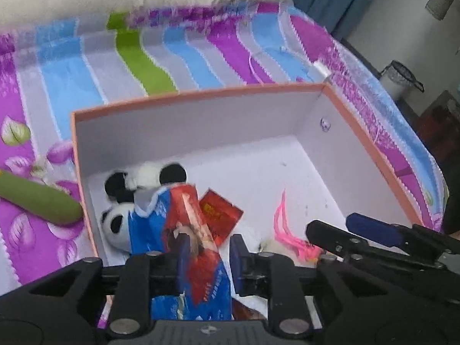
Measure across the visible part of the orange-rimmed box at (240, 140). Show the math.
Physical size ≈ 17.7 cm
Edge pixels: (233, 88), (253, 231)
Size in pixels = √((253 - 233)² + (231 - 88)²) = 144 px
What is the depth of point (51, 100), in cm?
37.0
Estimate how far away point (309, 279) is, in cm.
9.0
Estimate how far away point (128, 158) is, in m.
0.34
